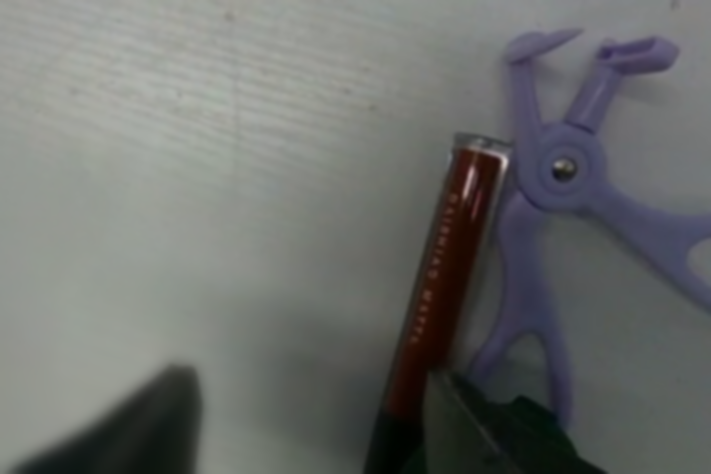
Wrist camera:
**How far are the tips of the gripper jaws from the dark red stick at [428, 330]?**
4.1 cm

